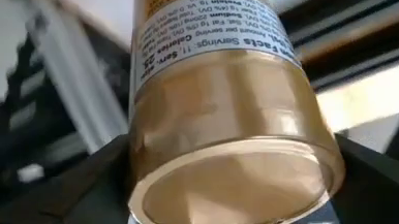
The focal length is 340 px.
Q: Estimate how far the beige-lidded jar at (220, 100) sits to the left or right of the gripper tips. Give it in cm.
A: left: 0.4
Q: Need the vertical delta between the gripper's pointing axis and the beige-lidded jar at (220, 100) in end-effector coordinates. Give it in cm.
A: up: 2.3
Q: what is distance of the beige-lidded jar at (220, 100) to the camera
Give it in cm. Just the number.
A: 8.7
